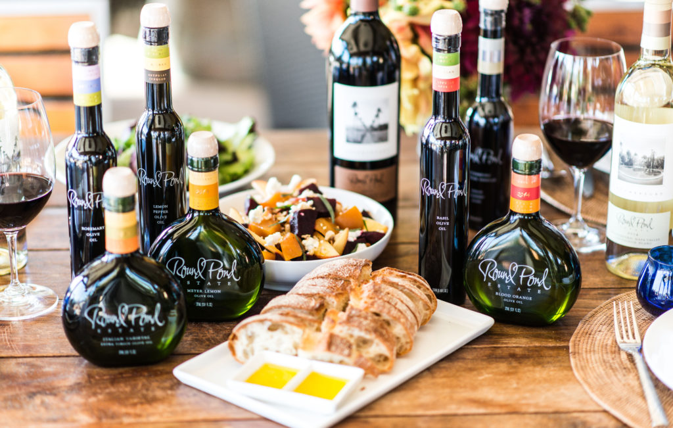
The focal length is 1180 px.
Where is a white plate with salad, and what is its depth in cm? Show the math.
Pixel: (231, 138)
Endpoints: (61, 142), (275, 154)
Span in the image = √((275 - 61)² + (154 - 142)²) = 214 px
Actual span ≈ 26.2 cm
Distance = focal length · actual span / span in the image = 1180 · 26.2 / 214 = 144.5 cm
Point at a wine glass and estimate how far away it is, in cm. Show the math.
Pixel: (580, 118)
Endpoints: (578, 251), (582, 37)
Span in the image = √((582 - 578)² + (251 - 37)²) = 214 px
Actual span ≈ 22.5 cm
Distance = focal length · actual span / span in the image = 1180 · 22.5 / 214 = 124.1 cm
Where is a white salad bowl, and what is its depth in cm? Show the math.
Pixel: (301, 267)
Endpoints: (222, 211), (392, 221)
Span in the image = √((392 - 222)² + (221 - 211)²) = 170 px
Actual span ≈ 16.8 cm
Distance = focal length · actual span / span in the image = 1180 · 16.8 / 170 = 116.6 cm
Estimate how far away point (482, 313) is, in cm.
109.1
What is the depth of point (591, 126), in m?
1.234
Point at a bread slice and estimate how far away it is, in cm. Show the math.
Pixel: (269, 334)
Endpoints: (229, 344), (319, 323)
Span in the image = √((319 - 229)² + (344 - 323)²) = 92 px
Actual span ≈ 8.0 cm
Distance = focal length · actual span / span in the image = 1180 · 8.0 / 92 = 102.6 cm
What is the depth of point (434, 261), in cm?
111.9
